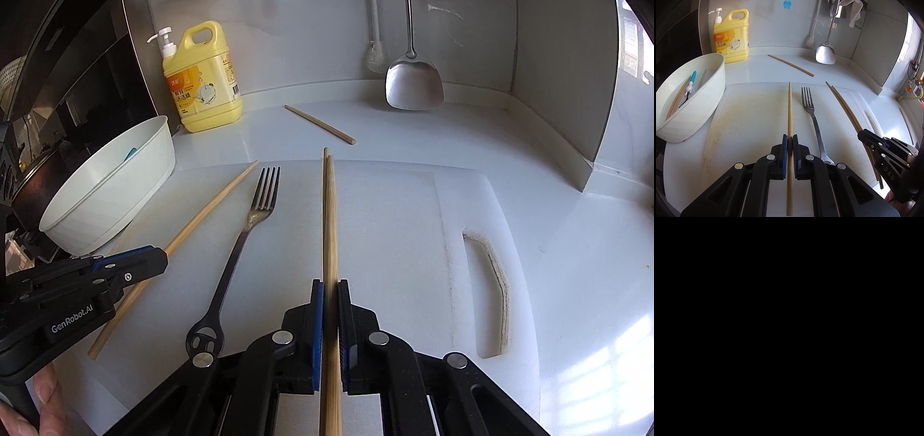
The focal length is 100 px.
Question: Please tell me the depth of the white oval bowl @ 706,107 as seen from the camera.
[A] 7.8 cm [B] 13.9 cm
Answer: [B] 13.9 cm

Question: Where along the depth axis is the white cutting board @ 756,116, counting from the camera?
[A] 9.8 cm [B] 17.3 cm [C] 30.7 cm
Answer: [B] 17.3 cm

Question: Can you tell how far the yellow detergent bottle @ 731,36 is from the camera?
[A] 24.3 cm [B] 13.4 cm [C] 7.4 cm [D] 4.1 cm
Answer: [A] 24.3 cm

Question: From the steel spatula @ 825,53, how far is the metal fork @ 816,126?
[A] 34.5 cm [B] 21.4 cm [C] 55.6 cm
Answer: [A] 34.5 cm

